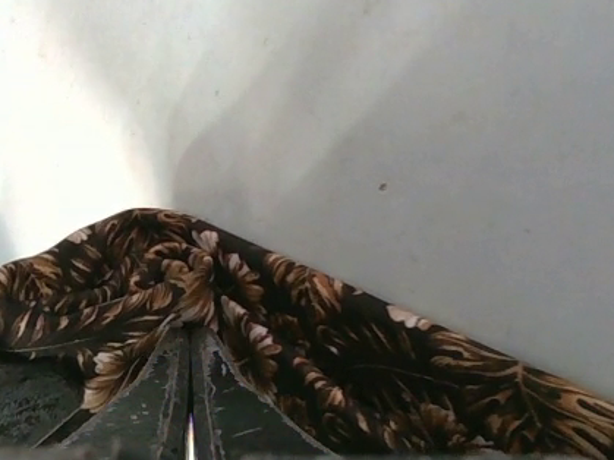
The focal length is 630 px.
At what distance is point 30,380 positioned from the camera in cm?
11.5

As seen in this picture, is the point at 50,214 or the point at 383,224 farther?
the point at 50,214

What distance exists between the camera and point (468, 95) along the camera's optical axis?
0.10 metres

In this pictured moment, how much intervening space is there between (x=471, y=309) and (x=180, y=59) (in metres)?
0.08

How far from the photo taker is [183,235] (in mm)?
147

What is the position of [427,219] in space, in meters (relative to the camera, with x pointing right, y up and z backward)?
(0.019, 0.002, -0.107)

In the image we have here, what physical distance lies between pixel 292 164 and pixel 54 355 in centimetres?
6.0

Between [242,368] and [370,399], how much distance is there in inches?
1.07

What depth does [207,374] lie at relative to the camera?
0.354ft

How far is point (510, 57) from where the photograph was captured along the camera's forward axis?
90 millimetres

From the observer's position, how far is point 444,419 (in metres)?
0.11

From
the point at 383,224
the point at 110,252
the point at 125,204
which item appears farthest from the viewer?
the point at 125,204

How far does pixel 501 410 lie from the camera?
0.10 meters

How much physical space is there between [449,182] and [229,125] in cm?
5.1

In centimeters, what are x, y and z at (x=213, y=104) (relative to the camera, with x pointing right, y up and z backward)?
(-2.1, 2.7, -13.6)

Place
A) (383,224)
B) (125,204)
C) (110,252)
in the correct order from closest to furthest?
(383,224) → (110,252) → (125,204)

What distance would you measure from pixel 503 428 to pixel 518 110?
4.7 centimetres

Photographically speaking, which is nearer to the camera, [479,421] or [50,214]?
[479,421]

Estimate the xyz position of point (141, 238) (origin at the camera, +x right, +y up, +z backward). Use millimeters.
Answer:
(-39, -2, -144)

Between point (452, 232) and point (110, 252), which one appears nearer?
point (452, 232)

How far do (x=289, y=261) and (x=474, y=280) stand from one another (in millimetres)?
39

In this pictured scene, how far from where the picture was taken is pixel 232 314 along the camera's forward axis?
13.8 cm

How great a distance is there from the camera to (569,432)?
0.09 m
